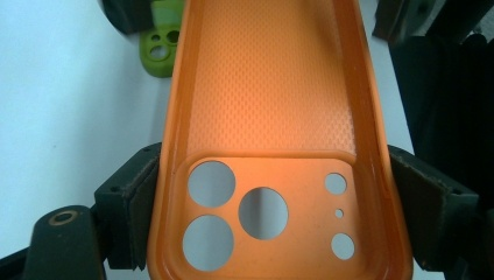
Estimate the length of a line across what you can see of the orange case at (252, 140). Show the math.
Actual size: about 6.8 cm
Edge pixels: (163, 140), (385, 140)
Size in pixels = 385 - 163 = 222 px
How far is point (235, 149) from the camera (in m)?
0.082
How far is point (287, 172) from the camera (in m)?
0.078
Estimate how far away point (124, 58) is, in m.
0.203
